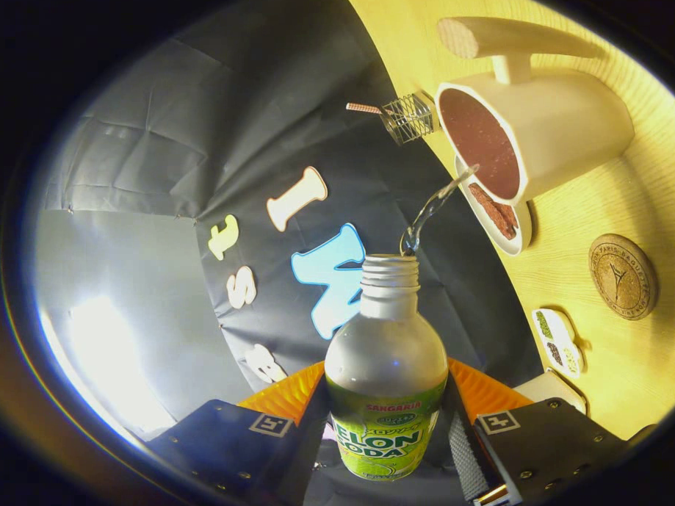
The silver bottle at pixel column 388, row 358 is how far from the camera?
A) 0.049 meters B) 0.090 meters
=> B
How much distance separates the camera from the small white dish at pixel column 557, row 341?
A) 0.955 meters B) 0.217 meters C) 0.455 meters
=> B
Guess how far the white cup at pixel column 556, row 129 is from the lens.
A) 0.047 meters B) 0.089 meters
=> A
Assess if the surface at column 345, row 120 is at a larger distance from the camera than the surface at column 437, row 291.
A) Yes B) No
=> A
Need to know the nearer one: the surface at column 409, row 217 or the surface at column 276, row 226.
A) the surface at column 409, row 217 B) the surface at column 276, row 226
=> A
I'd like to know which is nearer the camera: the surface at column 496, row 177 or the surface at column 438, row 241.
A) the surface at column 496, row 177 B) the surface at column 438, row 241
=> A
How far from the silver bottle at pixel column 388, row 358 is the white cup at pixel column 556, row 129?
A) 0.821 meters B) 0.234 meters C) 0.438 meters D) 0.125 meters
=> D
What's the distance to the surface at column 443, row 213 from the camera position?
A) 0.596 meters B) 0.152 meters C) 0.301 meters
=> A
